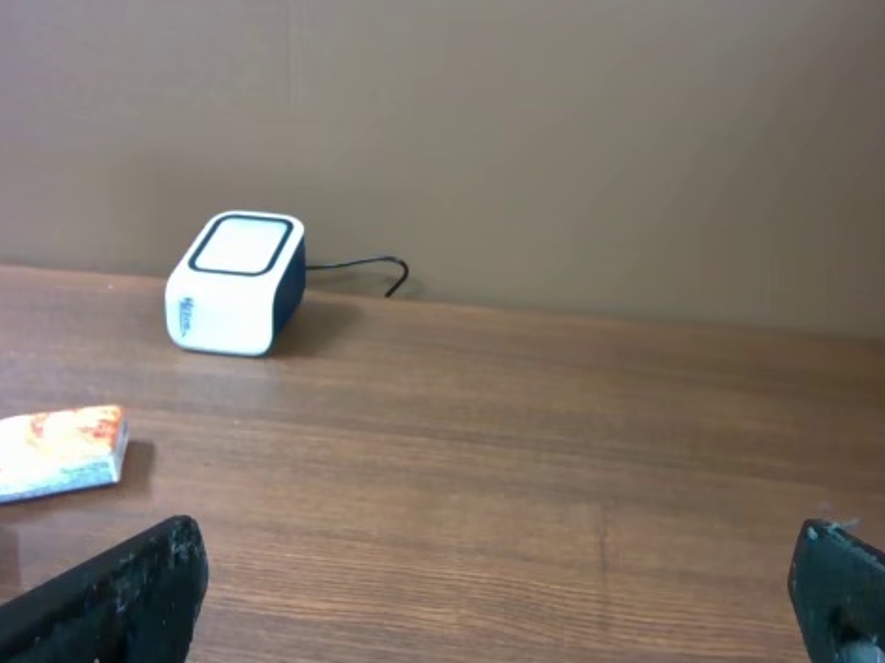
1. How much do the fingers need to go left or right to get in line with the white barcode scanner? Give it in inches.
Left 8.4 inches
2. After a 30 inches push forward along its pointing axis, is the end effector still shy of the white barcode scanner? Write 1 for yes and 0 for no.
0
